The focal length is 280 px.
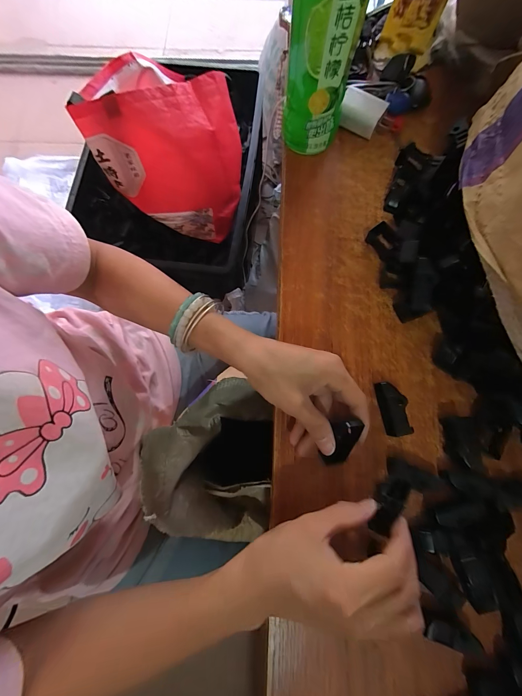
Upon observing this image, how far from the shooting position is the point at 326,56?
24.6cm

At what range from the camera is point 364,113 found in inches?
12.79

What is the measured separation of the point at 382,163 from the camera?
0.339 metres

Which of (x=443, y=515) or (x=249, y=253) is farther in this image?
(x=249, y=253)

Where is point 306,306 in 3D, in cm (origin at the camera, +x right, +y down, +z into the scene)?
(4.8, -4.4, 30.1)

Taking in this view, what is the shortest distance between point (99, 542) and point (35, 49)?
193.5 centimetres

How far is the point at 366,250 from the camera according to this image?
31.4cm

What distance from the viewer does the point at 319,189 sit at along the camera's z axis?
33.4cm

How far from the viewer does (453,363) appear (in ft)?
0.883

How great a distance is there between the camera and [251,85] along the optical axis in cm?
76.7

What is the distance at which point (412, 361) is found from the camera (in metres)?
0.286

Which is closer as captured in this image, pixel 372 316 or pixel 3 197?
pixel 3 197

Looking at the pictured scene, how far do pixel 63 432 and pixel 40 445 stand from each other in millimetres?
15

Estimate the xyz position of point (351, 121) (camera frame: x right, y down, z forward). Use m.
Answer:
(0.106, -0.264, 0.332)

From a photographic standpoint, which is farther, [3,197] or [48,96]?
[48,96]

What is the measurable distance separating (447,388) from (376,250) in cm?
16.0

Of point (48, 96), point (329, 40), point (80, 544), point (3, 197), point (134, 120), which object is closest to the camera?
point (3, 197)

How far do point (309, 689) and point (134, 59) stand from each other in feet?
3.006

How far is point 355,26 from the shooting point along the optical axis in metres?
0.228

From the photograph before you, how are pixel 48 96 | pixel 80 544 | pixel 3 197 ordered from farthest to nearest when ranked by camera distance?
1. pixel 48 96
2. pixel 80 544
3. pixel 3 197

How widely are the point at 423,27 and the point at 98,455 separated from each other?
57.7 cm

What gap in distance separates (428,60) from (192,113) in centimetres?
38.0

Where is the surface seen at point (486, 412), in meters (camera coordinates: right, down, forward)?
(0.214, 0.061, 0.270)
